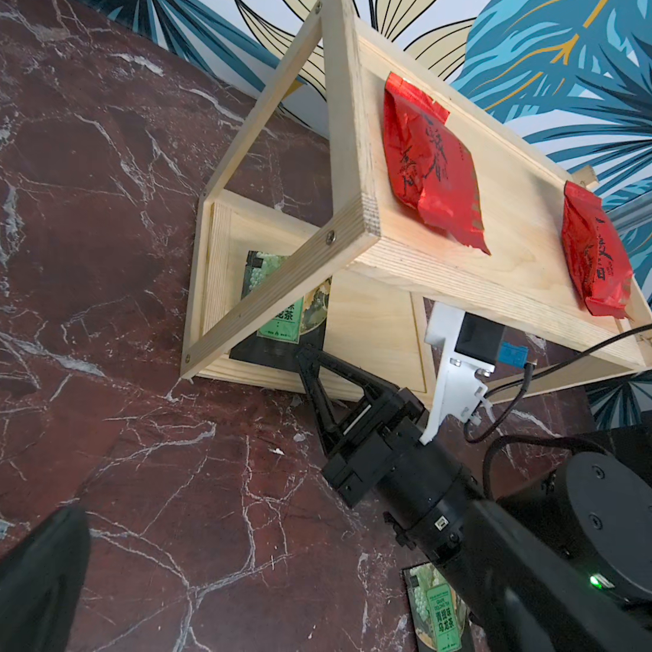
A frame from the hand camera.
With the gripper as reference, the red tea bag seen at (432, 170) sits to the right.
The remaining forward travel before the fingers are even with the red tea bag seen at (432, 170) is 5.7 inches.
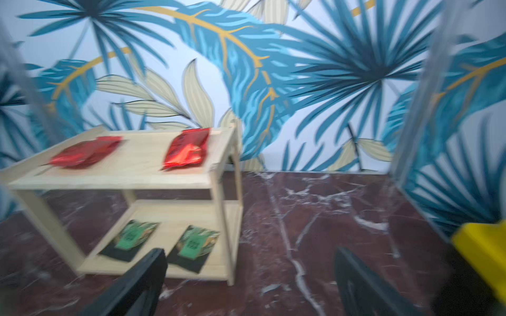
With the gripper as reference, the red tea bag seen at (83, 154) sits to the left.
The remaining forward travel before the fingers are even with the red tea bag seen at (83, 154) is 7.3 inches.
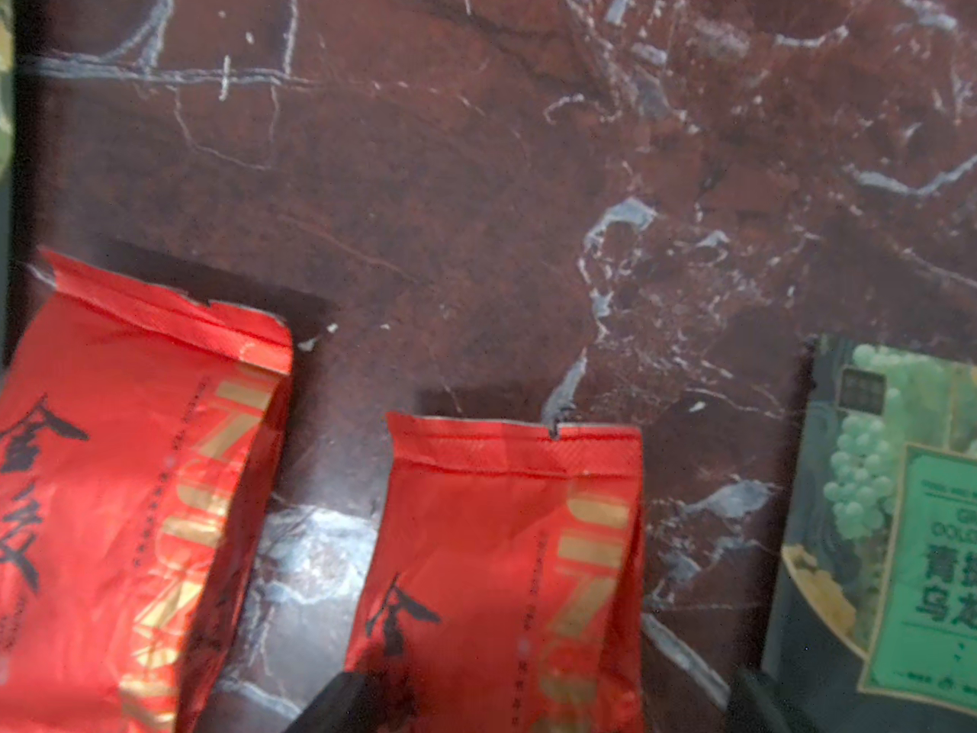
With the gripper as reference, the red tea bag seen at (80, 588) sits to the left.
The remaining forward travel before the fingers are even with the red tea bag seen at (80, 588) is 0.4 inches.
